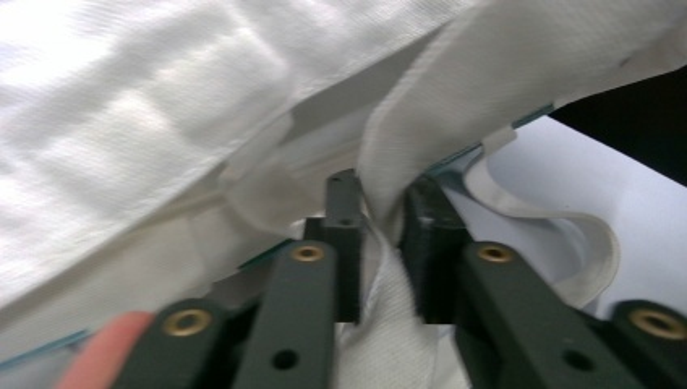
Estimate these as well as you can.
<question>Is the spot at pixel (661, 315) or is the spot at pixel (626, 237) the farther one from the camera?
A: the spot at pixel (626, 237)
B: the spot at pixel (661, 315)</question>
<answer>A</answer>
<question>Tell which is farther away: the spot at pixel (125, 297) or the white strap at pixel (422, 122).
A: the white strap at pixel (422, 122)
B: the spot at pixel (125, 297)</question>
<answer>B</answer>
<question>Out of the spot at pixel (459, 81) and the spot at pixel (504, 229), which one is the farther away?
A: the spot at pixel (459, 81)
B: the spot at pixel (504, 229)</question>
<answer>B</answer>
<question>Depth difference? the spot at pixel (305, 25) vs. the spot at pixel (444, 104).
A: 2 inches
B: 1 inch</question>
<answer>A</answer>
